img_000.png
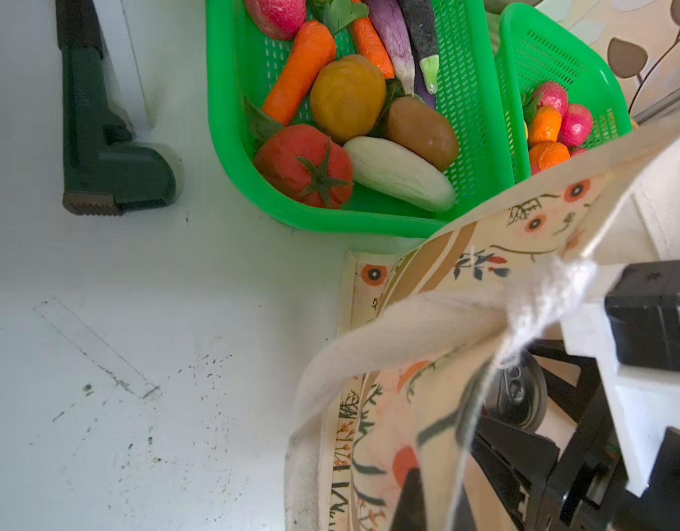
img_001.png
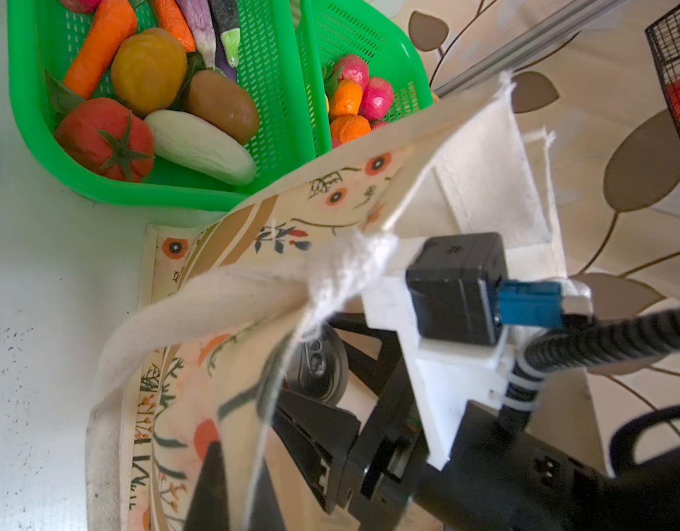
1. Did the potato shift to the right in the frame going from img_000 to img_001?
no
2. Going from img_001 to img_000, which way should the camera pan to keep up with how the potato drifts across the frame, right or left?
right
